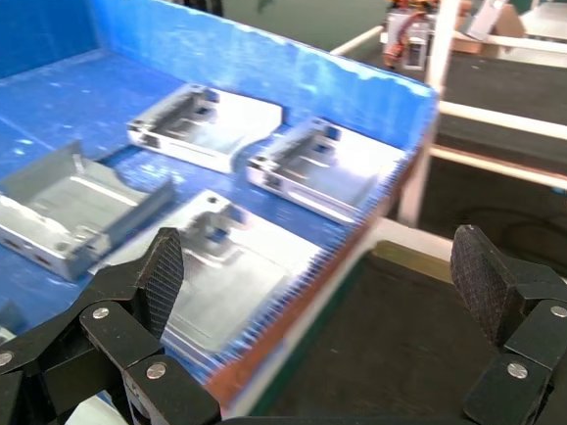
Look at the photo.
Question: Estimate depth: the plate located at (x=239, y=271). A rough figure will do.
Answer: roughly 31 cm

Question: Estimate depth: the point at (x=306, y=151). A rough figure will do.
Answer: roughly 42 cm

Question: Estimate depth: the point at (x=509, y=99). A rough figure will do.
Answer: roughly 112 cm

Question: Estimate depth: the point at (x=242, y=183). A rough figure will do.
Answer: roughly 38 cm

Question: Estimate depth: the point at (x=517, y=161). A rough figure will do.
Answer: roughly 92 cm

